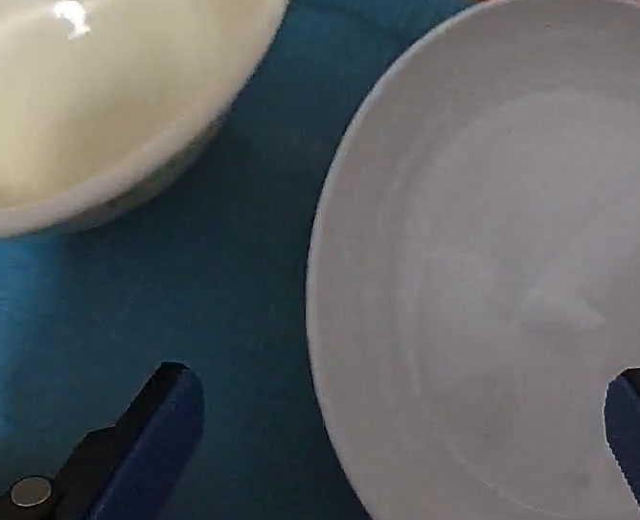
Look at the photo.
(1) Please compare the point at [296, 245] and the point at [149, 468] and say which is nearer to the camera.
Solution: the point at [149, 468]
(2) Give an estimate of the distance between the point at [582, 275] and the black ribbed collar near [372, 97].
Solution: not in the image
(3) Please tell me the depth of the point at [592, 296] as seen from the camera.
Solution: 17.2 cm
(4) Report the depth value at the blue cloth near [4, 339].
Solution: 15.4 cm
